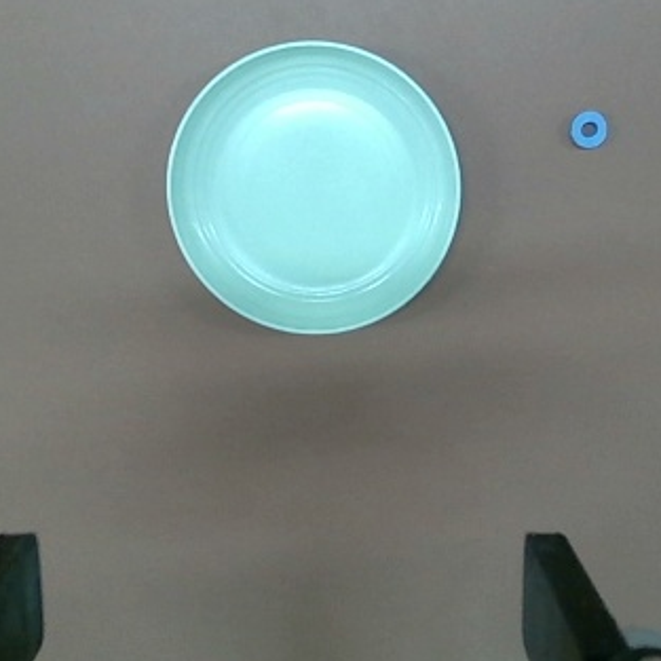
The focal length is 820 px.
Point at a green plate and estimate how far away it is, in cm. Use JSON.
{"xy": [313, 184], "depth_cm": 57.1}
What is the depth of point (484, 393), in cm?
59.7
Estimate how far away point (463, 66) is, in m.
0.558
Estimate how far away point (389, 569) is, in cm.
62.2
